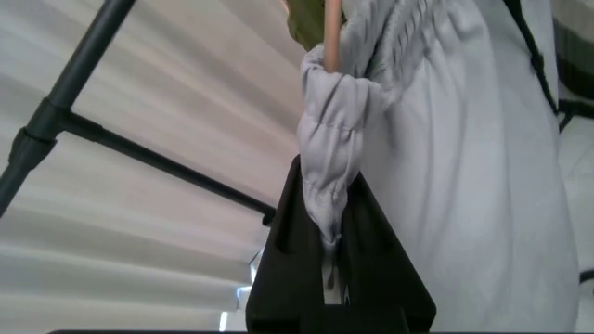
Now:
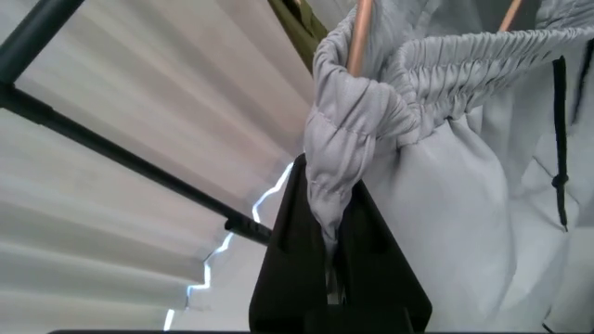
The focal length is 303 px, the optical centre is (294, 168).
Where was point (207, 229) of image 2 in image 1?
[248, 231]
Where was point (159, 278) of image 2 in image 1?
[209, 282]
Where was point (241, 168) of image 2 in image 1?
[275, 169]
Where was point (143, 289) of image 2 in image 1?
[196, 293]
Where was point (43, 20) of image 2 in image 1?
[88, 52]
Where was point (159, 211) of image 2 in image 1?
[202, 218]
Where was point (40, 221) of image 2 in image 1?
[101, 235]
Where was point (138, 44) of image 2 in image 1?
[168, 64]
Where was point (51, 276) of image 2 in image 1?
[115, 284]
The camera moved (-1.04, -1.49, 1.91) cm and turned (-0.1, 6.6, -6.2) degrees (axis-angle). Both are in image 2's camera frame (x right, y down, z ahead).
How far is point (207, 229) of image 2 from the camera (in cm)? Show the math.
In image 1: (248, 231)
Lens distortion: small
With the camera's turn undone = (248, 231) rotated by (0.1, -6.6, 6.2) degrees = (205, 225)
Shift in y = 225 − 229 = -4 px, too small to triangulate
Estimated depth ≈ 150.7 cm
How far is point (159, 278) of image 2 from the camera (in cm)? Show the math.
In image 1: (209, 282)
Lens distortion: small
With the camera's turn undone = (209, 282) rotated by (0.1, -6.6, 6.2) degrees = (158, 274)
Shift in y = 274 − 278 = -4 px, too small to triangulate
Estimated depth ≈ 141.4 cm
